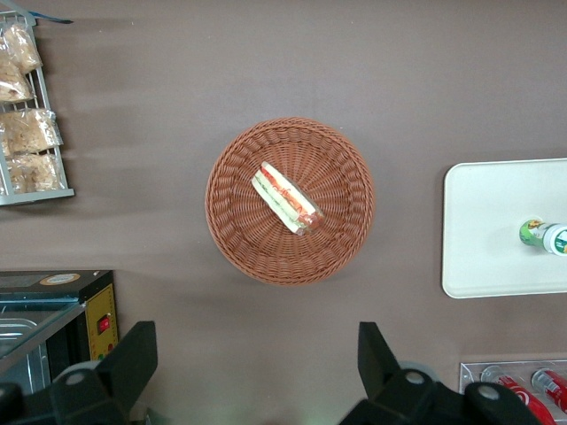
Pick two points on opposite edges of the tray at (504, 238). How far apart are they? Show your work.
True span ≈ 25.6 cm
Endpoints: (504, 161), (504, 296)
Span in pixels = 296 − 161 = 135 px
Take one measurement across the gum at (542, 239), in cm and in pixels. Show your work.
True span ≈ 4.6 cm
Endpoints: (541, 249), (546, 223)
Span in pixels = √((546 − 541)² + (249 − 223)²) = 26 px
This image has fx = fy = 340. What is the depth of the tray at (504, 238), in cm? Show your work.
Depth = focal length × true span / span in pixels = 340 × 25.6 / 135 = 64.5 cm
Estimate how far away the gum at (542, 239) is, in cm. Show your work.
Depth = focal length × true span / span in pixels = 340 × 4.6 / 26 = 60.2 cm
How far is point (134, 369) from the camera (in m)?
0.123
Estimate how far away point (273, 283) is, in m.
0.586
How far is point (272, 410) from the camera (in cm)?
68.3
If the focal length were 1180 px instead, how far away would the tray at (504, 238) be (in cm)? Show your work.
Depth = focal length × true span / span in pixels = 1180 × 25.6 / 135 = 223.8 cm
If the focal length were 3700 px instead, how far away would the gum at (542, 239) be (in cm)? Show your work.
Depth = focal length × true span / span in pixels = 3700 × 4.6 / 26 = 654.6 cm
